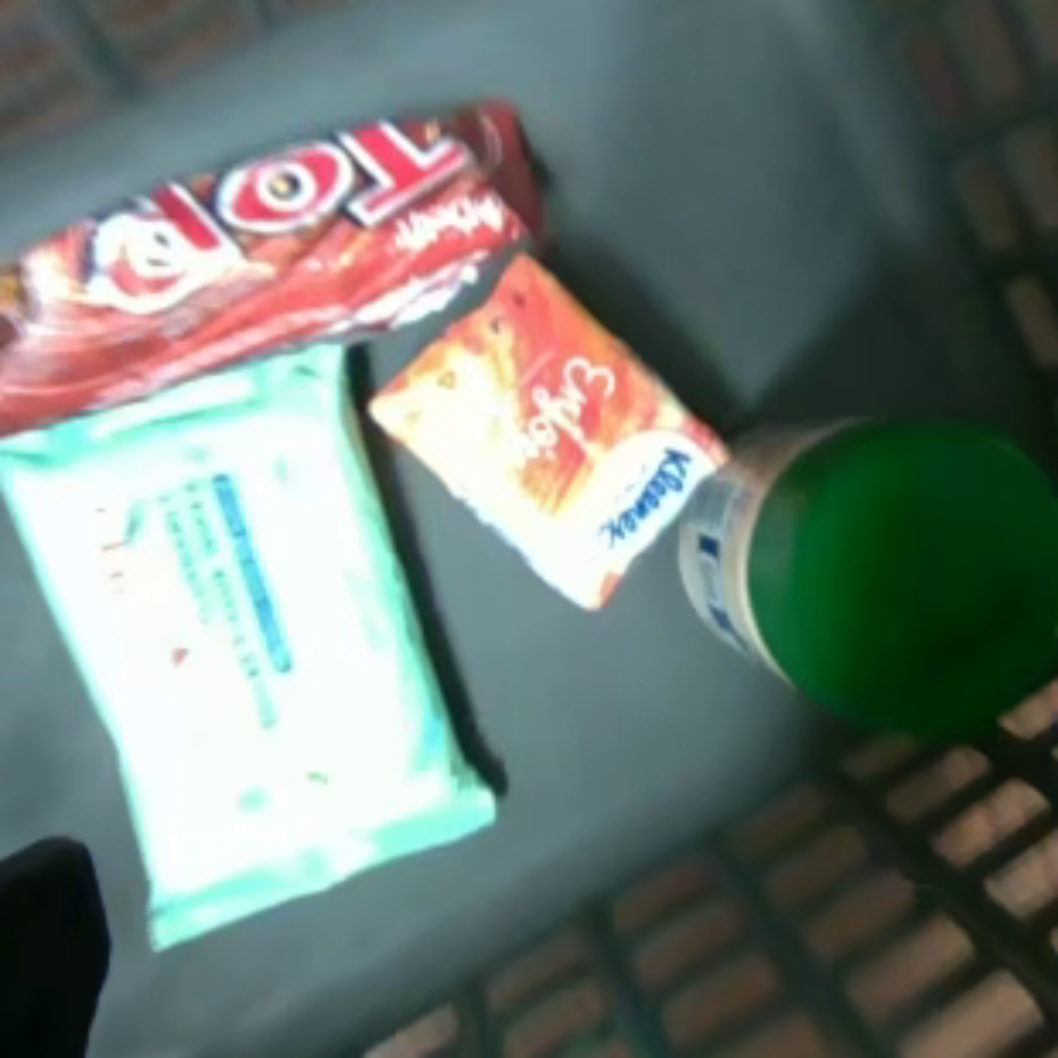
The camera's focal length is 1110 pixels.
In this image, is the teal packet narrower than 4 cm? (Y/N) N
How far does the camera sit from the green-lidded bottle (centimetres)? 22.5 cm
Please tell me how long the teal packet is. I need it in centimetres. 12.5 cm
